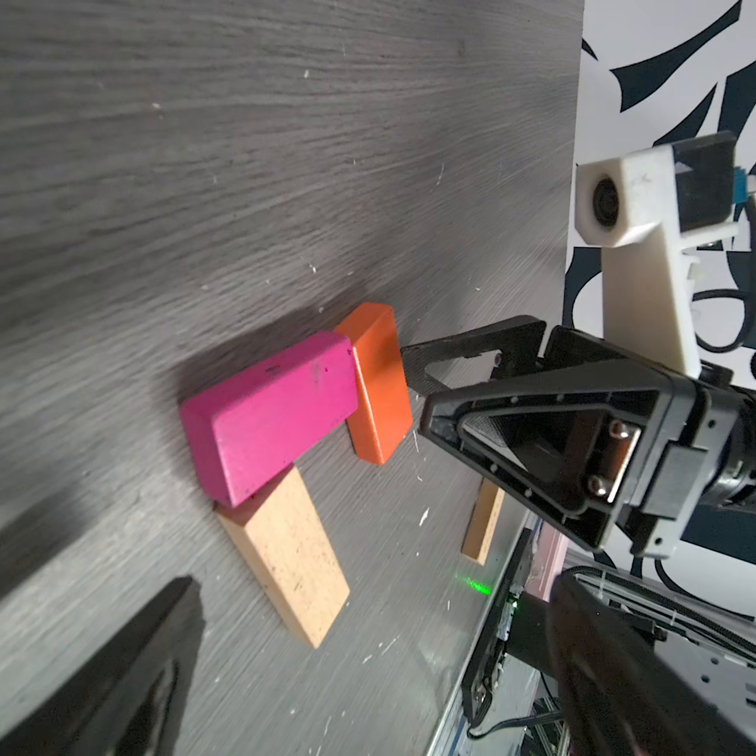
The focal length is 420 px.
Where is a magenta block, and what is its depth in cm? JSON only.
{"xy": [254, 421], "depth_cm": 11.9}
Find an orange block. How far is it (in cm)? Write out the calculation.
Pixel: (380, 423)
Opposite edges: (361, 305), (386, 460)
Size in pixels = sqrt((386 - 361)^2 + (460 - 305)^2) = 157 px
True size: about 6.3 cm
Distance from the camera = focal length * true size / size in pixels = 420 * 6.3 / 157 = 16.9 cm
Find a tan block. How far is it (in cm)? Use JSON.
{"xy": [274, 528], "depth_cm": 13.5}
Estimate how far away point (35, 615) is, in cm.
9.4
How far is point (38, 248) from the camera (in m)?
0.084
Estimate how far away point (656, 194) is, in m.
0.155
